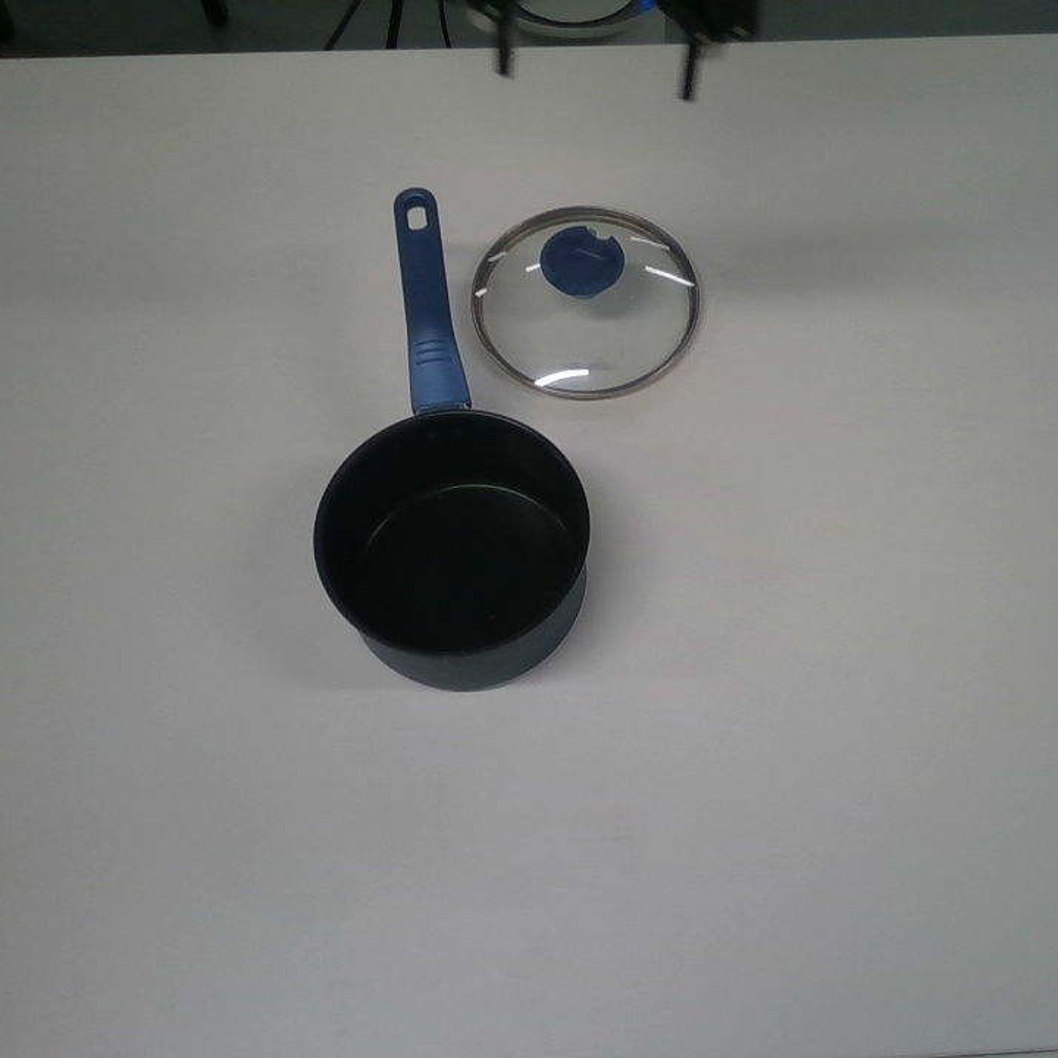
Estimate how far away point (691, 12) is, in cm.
61.3
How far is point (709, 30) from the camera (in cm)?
62.1
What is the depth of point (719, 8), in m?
0.62
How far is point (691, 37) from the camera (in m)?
0.63
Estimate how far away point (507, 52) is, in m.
0.65
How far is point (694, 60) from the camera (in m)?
0.64
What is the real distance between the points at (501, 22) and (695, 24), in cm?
9.4
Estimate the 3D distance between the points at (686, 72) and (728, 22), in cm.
3.4
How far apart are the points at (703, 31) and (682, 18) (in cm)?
1.2
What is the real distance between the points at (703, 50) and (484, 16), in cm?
10.7
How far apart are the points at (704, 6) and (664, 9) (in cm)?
2.9
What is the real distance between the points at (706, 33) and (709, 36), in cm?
0.2
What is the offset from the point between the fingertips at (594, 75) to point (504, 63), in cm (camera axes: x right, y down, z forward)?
-4.3, 0.0, -1.6
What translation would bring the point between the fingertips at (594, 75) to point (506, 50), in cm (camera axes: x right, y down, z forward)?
-4.2, -0.6, -1.9
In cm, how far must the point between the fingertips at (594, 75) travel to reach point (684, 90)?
4.8
